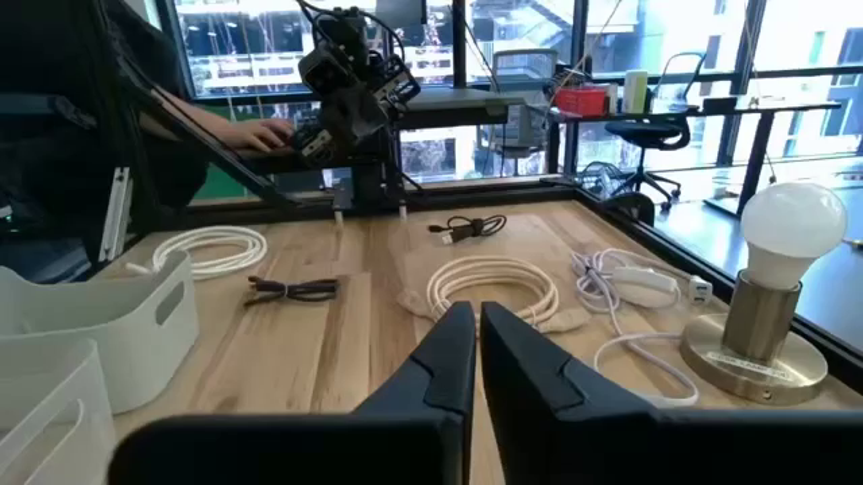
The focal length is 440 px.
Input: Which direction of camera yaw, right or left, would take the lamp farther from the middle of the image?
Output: left
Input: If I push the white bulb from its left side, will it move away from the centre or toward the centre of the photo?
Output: away from the centre
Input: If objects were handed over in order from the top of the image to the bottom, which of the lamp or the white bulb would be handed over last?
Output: the lamp
